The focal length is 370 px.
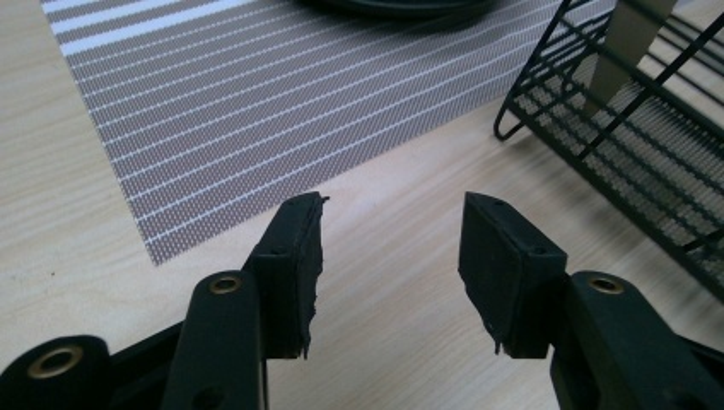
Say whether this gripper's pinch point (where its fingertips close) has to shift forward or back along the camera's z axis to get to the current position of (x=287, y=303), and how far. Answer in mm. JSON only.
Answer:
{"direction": "back", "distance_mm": 38}

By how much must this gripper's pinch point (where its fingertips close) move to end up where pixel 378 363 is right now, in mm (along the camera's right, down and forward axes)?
(-3, 55, 34)

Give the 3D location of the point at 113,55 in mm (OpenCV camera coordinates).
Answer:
(-147, -89, 217)

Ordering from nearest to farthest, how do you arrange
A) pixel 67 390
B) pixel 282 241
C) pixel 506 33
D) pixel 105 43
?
pixel 67 390 < pixel 282 241 < pixel 105 43 < pixel 506 33

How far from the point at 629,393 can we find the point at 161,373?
2.80 inches

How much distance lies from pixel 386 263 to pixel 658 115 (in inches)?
7.87

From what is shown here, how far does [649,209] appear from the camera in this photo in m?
0.19

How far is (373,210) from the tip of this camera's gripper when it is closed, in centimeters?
6.6

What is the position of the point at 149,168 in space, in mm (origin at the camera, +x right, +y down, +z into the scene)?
(-105, -18, 182)

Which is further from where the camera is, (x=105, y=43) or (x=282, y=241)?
(x=105, y=43)

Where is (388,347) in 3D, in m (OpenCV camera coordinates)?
(0.011, 0.058, 0.150)

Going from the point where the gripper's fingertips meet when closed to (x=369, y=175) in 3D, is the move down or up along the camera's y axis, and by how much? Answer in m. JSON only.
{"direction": "up", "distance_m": 0.023}

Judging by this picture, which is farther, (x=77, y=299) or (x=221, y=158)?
(x=221, y=158)

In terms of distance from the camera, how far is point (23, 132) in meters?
0.19

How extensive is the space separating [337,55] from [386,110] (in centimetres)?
5.2

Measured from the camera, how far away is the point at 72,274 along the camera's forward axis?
0.15 m

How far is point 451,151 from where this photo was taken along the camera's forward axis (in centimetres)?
20.1

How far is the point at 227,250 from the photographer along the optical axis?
165 millimetres

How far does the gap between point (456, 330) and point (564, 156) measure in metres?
0.10

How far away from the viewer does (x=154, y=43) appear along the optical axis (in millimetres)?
224

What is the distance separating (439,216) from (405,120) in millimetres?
61

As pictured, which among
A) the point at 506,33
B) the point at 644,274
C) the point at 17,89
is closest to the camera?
the point at 644,274

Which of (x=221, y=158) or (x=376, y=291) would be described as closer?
(x=376, y=291)

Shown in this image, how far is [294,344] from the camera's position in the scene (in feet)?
0.26

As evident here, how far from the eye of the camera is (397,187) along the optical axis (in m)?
0.19

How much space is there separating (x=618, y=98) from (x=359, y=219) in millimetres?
185

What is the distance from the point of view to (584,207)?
0.19 meters
